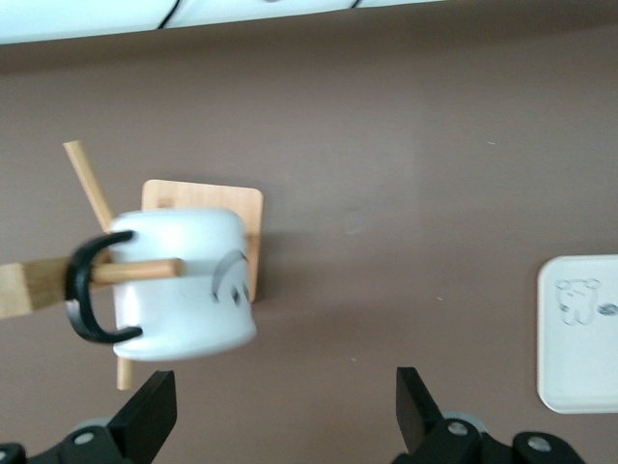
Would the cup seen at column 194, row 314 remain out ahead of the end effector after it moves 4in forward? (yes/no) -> No.
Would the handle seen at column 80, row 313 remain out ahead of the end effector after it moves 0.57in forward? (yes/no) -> Yes.
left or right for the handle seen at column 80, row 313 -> left
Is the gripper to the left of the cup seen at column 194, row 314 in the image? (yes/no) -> No.
